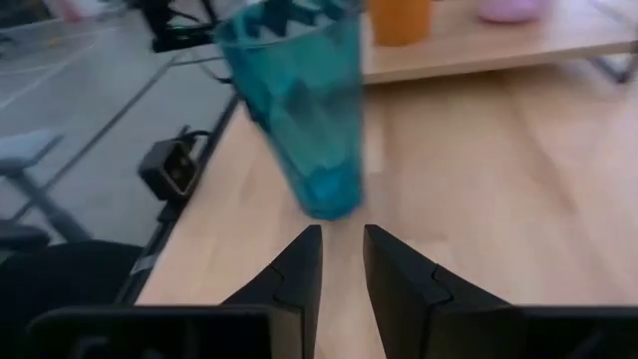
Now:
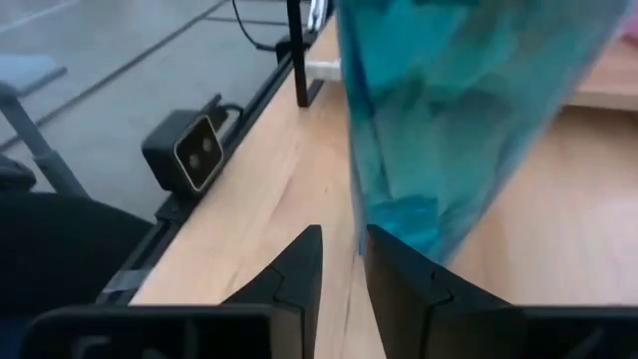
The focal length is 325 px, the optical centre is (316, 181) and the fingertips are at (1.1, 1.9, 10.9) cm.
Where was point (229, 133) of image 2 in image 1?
[201, 151]
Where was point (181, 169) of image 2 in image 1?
[169, 180]
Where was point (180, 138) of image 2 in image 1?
[164, 158]
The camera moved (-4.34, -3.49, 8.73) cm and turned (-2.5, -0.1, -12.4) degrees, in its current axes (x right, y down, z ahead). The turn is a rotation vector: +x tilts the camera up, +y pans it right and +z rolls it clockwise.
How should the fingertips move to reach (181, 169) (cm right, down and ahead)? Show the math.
Match in image 1: (169, 180)
Lens distortion: small
With the camera's turn undone = (169, 180) rotated by (2.5, 0.1, 12.4) degrees = (174, 134)
Parallax in y = 134 - 169 = -35 px
Pixels from centre = 134 - 181 = -47 px
Depth = (focal length * move down - pixels from centre * move ahead) / parallax = (325 * (-3.49) - (-47) * 8.73) / (-35) = (-1134.25 - (-410.31)) / (-35) = -723.94 / (-35) = 20.7 cm
Right of the camera = (x - centre x) * depth / focal length = (181 - 316) * 20.7 / 325 = -8.6 cm
Down from the camera = (y - centre y) * depth / focal length = (169 - 181) * 20.7 / 325 = -0.8 cm
Offset = (right, down, depth) - fingertips = (-8.6, -0.8, 20.7) - (1.1, 1.9, 10.9) = (-9.7, -2.7, 9.8) cm
Between the fingers? no
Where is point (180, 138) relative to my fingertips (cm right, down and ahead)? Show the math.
Match in image 1: (164, 158)
Lens distortion: small
With the camera's turn undone = (164, 158) rotated by (2.5, 0.1, 12.4) degrees = (174, 112)
Parallax in y = 112 - 138 = -26 px
Pixels from centre = 112 - 181 = -69 px
Depth = (focal length * move down - pixels from centre * move ahead) / parallax = (325 * (-3.49) - (-69) * 8.73) / (-26) = (-1134.25 - (-602.37)) / (-26) = -531.88 / (-26) = 20.5 cm
Right of the camera = (x - centre x) * depth / focal length = (180 - 316) * 20.5 / 325 = -8.6 cm
Down from the camera = (y - centre y) * depth / focal length = (138 - 181) * 20.5 / 325 = -2.7 cm
Offset = (right, down, depth) - fingertips = (-8.6, -2.7, 20.5) - (1.1, 1.9, 10.9) = (-9.7, -4.6, 9.6) cm
Between the fingers? no
